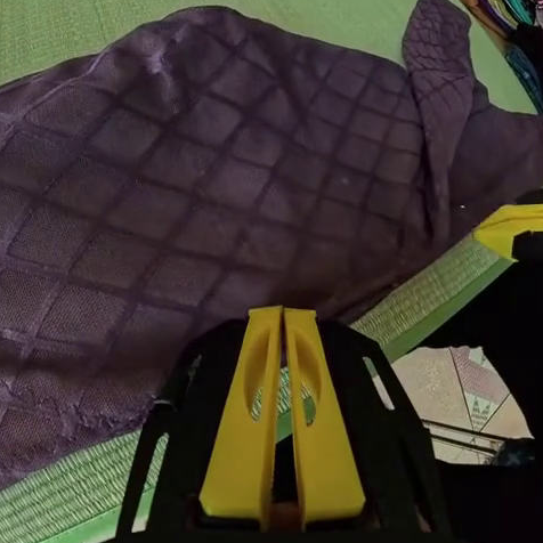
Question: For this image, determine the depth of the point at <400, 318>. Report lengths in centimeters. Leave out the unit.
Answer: 26.9

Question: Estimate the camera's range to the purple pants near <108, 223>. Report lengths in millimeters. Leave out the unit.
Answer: 192

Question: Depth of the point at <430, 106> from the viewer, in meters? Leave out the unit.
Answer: 0.353

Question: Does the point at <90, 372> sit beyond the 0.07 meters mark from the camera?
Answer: yes

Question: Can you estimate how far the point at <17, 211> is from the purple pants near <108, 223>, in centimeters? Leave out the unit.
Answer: 6.3

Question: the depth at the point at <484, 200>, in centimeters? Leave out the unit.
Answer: 35.1

